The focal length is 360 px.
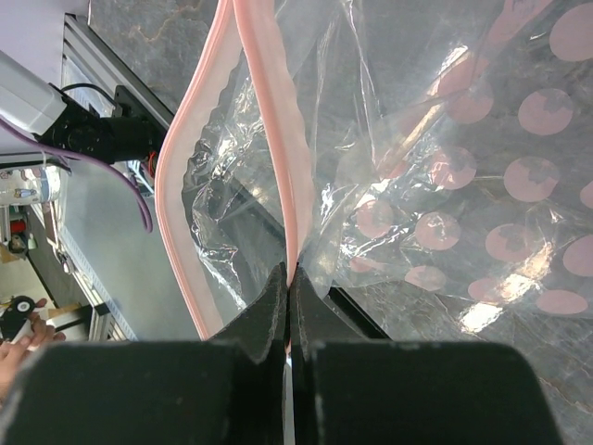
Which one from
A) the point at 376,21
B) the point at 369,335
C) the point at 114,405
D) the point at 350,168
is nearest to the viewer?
the point at 114,405

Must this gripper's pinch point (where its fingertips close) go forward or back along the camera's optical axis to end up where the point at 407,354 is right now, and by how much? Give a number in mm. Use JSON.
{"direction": "back", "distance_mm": 115}

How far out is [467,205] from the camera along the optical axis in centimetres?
28.3

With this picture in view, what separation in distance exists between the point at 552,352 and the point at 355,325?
0.17 meters

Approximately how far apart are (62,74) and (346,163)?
66.2 centimetres

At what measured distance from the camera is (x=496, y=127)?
0.26 meters

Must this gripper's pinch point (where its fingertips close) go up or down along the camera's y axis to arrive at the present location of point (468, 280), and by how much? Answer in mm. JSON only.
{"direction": "down", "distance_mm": 26}

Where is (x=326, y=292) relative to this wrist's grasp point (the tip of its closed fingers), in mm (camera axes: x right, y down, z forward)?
(36, 54, 243)

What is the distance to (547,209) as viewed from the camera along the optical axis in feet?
0.82

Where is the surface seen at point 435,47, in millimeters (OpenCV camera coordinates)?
(107, -133, 272)

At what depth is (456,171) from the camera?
283mm

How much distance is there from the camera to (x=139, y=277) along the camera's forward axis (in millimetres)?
679

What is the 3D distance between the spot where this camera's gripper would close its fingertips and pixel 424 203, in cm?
19.4

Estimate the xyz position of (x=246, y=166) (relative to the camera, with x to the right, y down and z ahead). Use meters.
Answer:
(-0.056, -0.067, 0.429)

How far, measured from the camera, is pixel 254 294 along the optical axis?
0.47 m

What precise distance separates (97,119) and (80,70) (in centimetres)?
26.9

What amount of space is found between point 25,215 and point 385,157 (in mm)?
4624

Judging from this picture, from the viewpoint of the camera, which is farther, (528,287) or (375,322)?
(375,322)

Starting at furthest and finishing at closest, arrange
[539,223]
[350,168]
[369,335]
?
[369,335] > [350,168] > [539,223]

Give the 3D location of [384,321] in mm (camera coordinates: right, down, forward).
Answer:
(88, 96, 356)

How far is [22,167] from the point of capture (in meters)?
0.74

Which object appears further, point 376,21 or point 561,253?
point 376,21

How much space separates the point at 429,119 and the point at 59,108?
0.41 m

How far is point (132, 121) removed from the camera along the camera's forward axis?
0.51 metres

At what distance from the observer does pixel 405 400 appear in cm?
3.1

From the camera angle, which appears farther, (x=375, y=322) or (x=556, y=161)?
(x=375, y=322)

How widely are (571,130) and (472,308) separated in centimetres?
15.0
